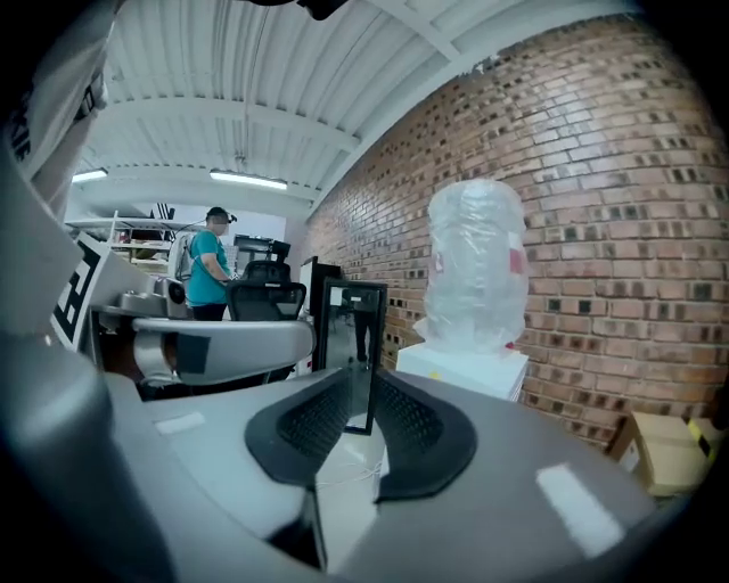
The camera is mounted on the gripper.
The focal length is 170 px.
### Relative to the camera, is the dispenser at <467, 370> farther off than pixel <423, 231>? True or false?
False.

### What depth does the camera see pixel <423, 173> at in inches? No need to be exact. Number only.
36

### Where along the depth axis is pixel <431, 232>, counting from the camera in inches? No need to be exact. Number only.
18

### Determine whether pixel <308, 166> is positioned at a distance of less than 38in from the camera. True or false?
False.

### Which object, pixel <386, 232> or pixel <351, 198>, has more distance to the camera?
pixel <351, 198>

